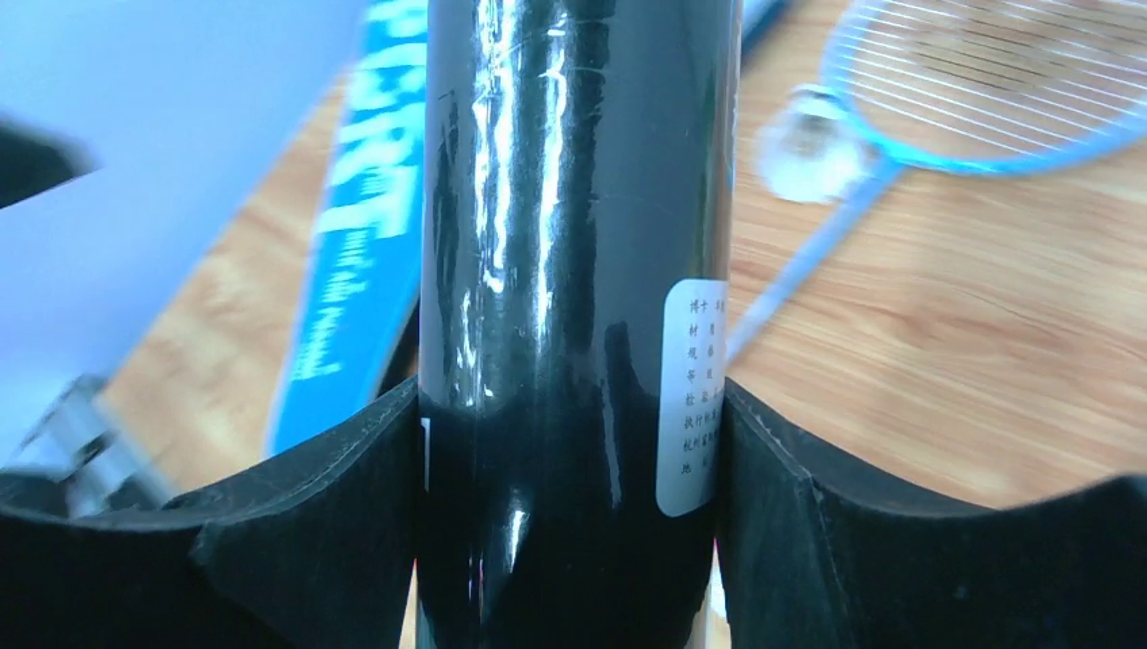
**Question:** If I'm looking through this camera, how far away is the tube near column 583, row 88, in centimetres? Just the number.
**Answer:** 9.5

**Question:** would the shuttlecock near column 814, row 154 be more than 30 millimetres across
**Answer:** yep

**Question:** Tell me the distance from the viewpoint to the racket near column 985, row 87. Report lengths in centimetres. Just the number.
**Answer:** 36.5

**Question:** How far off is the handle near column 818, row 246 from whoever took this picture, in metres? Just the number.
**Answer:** 0.369

